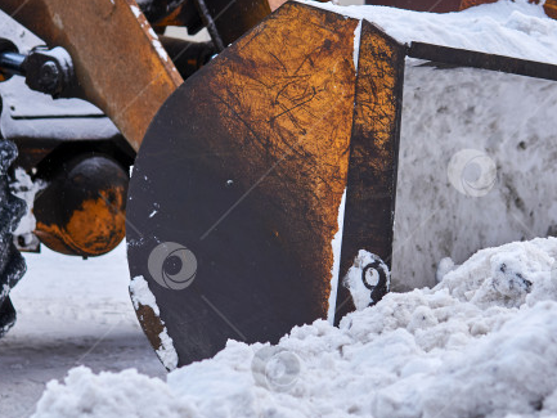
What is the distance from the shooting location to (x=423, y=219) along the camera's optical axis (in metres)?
2.88

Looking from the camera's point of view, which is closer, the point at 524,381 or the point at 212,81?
the point at 524,381

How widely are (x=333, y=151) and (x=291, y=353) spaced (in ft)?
1.63

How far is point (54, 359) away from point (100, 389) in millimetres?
2347

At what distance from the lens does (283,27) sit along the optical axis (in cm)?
257

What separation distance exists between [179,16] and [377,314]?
1676 mm

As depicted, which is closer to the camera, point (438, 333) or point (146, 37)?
point (438, 333)

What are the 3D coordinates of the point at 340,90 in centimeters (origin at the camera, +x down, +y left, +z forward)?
(-28, -14, 248)

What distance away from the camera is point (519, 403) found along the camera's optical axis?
5.65ft

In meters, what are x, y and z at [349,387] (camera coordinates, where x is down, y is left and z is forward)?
(0.35, -0.14, 2.08)

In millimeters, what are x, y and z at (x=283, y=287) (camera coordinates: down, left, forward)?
(189, -12, 2557)

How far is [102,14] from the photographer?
123 inches

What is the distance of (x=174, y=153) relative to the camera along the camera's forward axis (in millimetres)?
2752

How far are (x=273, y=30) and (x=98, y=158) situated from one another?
142 centimetres

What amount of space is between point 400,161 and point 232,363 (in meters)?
0.83

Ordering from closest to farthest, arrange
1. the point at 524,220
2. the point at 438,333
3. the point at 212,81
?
the point at 438,333 < the point at 212,81 < the point at 524,220

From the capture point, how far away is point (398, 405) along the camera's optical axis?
182cm

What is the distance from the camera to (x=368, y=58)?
8.03ft

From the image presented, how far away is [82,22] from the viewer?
10.4ft

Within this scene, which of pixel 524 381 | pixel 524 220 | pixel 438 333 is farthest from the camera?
pixel 524 220

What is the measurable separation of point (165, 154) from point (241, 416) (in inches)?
39.8

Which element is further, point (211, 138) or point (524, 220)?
point (524, 220)

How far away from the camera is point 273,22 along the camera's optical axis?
102 inches
